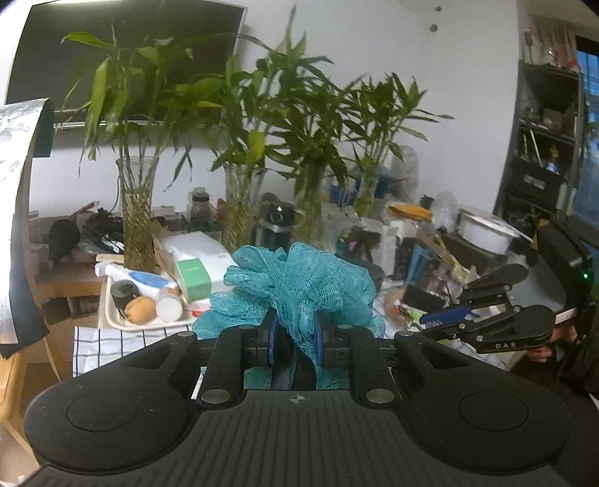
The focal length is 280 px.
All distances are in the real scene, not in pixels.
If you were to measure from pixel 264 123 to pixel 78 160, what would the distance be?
812 mm

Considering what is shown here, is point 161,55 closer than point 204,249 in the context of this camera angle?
Yes

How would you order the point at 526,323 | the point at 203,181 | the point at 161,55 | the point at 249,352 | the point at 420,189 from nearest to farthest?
the point at 249,352 → the point at 526,323 → the point at 161,55 → the point at 203,181 → the point at 420,189

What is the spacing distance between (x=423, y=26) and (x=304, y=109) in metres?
1.405

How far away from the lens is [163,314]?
1.585 feet

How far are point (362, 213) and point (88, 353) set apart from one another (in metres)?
0.894

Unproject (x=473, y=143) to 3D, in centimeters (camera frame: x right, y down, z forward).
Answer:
(95.0, -57.2, 120.0)

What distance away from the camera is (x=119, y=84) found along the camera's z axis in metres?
0.384

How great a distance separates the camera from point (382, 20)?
3.678 feet

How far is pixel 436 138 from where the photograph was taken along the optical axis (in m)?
1.375

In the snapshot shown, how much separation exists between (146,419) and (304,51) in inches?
25.20

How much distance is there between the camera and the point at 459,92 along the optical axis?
1.208 m

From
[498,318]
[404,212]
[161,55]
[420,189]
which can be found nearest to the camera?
[498,318]

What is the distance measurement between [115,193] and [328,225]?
0.856 meters

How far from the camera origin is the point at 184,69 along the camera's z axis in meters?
0.820

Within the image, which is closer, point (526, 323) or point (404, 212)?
point (526, 323)

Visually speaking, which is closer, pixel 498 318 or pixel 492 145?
pixel 498 318

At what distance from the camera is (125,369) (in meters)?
0.063

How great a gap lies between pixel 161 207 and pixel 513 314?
1125 mm

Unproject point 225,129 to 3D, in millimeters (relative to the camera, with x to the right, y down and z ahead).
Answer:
(-166, -279, 587)

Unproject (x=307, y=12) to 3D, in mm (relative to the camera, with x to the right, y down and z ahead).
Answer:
(46, -1135, 969)

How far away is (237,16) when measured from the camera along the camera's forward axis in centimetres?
79.5

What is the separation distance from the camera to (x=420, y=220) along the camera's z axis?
3.282 feet
